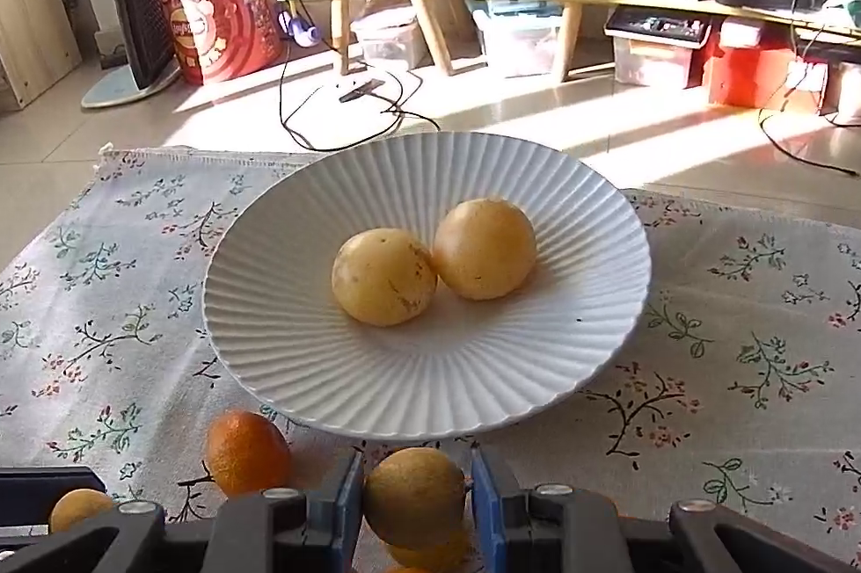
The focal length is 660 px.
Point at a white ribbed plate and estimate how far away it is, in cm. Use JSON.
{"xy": [281, 347], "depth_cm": 28.7}
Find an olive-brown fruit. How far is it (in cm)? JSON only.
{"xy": [415, 496], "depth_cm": 12.7}
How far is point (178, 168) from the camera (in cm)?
45.6
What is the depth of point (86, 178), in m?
1.178
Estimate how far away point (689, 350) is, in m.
0.288
